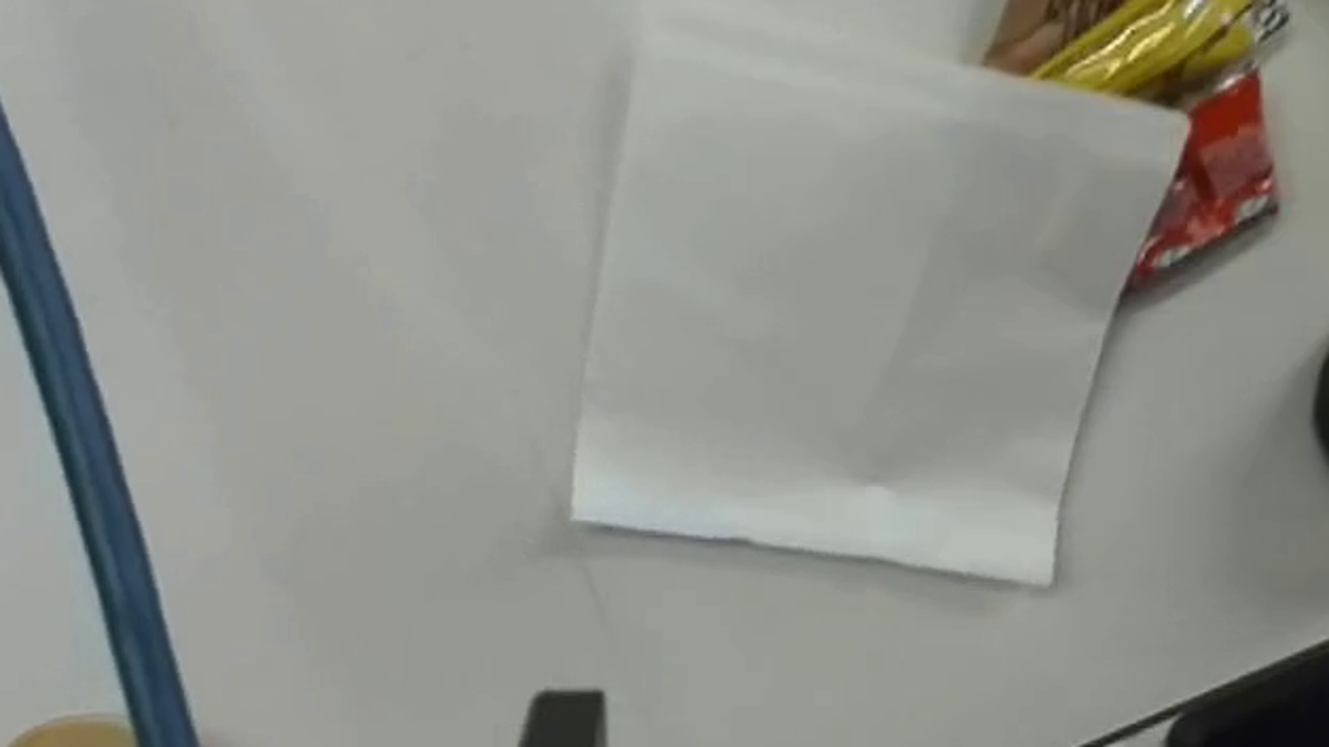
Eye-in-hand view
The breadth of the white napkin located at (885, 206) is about 120 mm.
